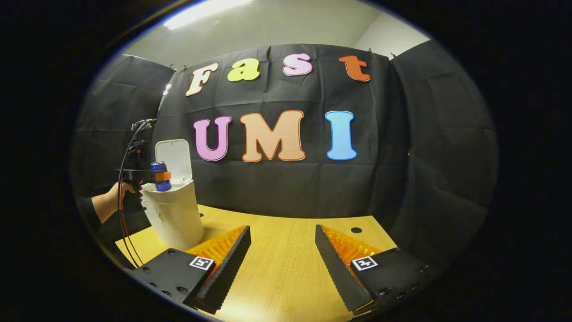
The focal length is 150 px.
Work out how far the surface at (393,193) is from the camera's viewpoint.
It's 727 millimeters away.
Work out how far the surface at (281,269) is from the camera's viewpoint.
It's 366 millimeters away.
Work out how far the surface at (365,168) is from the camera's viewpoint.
It's 729 millimeters away.
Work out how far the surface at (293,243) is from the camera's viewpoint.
It's 513 millimeters away.
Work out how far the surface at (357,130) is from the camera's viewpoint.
It's 710 millimeters away.
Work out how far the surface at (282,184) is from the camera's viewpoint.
It's 800 millimeters away.
